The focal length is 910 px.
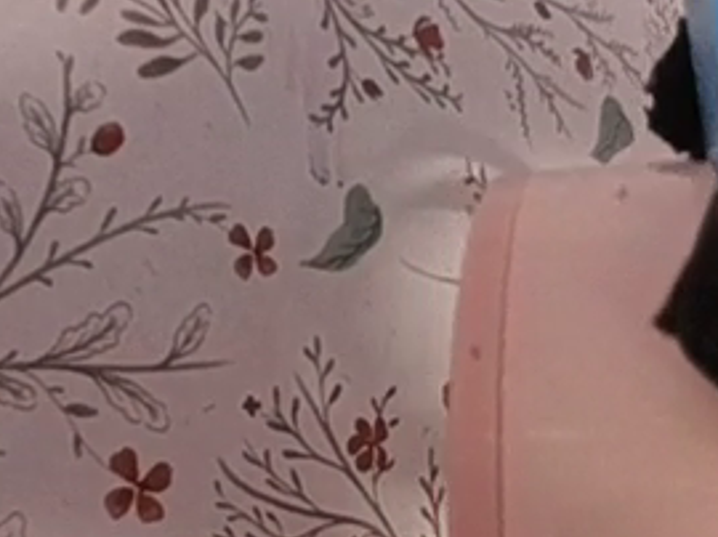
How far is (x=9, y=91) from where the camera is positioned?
156mm

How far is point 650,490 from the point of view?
0.073m

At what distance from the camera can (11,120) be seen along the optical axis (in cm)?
15.6

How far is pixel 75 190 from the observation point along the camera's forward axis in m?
0.162

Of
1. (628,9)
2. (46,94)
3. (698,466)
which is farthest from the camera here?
(628,9)

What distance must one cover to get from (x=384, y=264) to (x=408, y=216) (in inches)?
0.61

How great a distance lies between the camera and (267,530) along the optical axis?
0.175 m

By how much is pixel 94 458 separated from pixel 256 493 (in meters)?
0.036

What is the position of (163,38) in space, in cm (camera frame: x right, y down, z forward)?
(-4.1, -4.7, 18.1)

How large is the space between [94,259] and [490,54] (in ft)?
0.467

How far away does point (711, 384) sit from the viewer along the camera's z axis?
2.85 inches

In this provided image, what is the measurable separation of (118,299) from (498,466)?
10.4 cm

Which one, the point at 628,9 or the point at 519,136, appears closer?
the point at 519,136

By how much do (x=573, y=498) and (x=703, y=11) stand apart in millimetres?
43

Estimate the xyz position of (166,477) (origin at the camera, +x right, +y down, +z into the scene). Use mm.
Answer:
(-36, 38, 163)

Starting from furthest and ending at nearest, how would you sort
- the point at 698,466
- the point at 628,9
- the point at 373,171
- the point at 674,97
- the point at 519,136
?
the point at 628,9 → the point at 519,136 → the point at 373,171 → the point at 674,97 → the point at 698,466

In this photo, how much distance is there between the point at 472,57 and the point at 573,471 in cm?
19.4

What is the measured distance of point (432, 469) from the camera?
20.9 centimetres

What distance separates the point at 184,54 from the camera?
0.606 feet

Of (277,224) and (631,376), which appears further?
(277,224)

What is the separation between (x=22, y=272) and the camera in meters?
0.152

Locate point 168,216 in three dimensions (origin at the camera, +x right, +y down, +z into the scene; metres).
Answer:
(-0.037, -0.010, 0.175)

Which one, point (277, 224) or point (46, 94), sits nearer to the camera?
point (46, 94)
